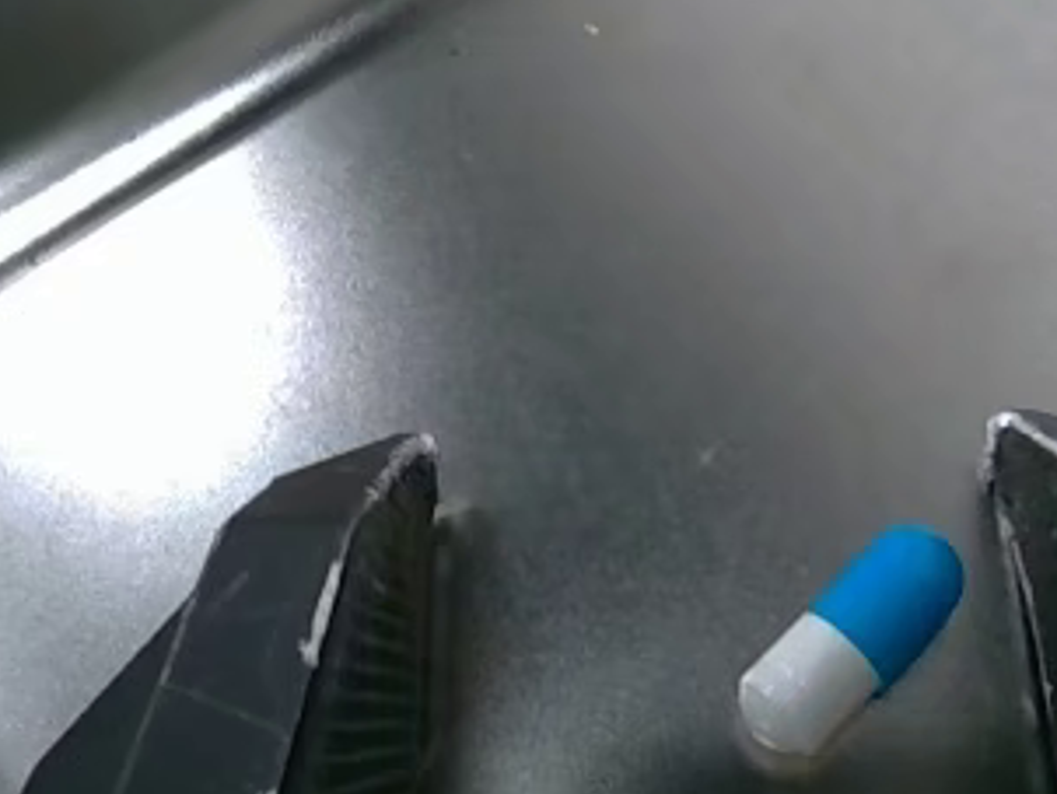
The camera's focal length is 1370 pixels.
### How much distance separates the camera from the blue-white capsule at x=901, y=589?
Maybe 3.9 in.

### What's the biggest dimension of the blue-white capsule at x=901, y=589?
It measures roughly 0.8 in.

